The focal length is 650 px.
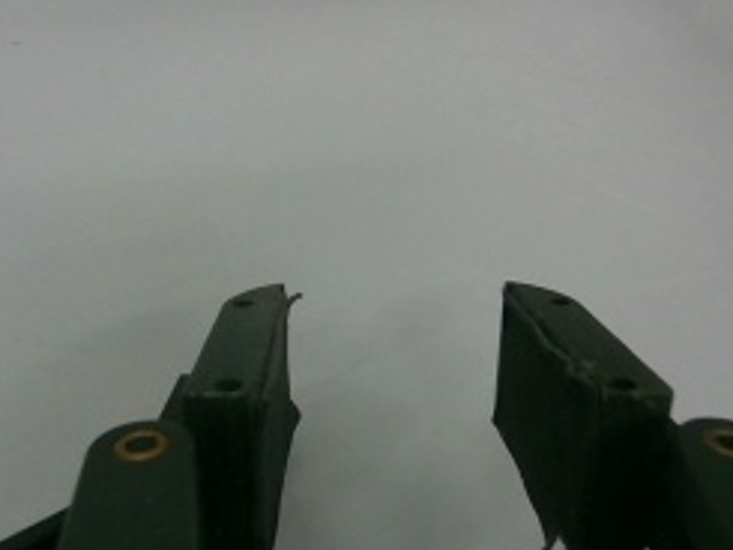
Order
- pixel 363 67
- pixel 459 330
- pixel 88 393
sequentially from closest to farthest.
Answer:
pixel 88 393, pixel 459 330, pixel 363 67

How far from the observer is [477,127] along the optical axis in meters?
0.18

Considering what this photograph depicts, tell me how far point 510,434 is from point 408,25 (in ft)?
0.48

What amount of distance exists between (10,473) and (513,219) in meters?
0.12

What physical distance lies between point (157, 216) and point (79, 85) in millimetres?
44

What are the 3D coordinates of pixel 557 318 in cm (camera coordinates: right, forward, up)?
(2.6, 8.8, -0.6)

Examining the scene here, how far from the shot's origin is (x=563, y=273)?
0.16 metres

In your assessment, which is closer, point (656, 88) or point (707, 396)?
point (707, 396)

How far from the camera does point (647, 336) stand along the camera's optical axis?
0.518ft

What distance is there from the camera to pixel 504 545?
12.2cm

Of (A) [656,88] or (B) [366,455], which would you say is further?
(A) [656,88]

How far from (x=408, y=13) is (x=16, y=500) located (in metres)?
0.17

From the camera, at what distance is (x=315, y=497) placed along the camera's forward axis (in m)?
0.12

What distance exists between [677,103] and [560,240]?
0.08 m

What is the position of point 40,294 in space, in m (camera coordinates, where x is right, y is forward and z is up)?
(-0.065, 0.126, -0.004)

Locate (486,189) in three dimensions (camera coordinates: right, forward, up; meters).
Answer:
(0.031, 0.171, 0.022)

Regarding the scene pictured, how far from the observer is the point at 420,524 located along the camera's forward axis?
121 millimetres

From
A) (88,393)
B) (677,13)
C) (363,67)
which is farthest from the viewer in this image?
(677,13)

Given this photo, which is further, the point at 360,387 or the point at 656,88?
the point at 656,88

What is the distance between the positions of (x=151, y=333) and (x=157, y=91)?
6.8 cm

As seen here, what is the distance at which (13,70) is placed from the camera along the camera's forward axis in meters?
0.15

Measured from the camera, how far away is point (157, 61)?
0.550 ft

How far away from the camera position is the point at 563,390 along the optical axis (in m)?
0.08
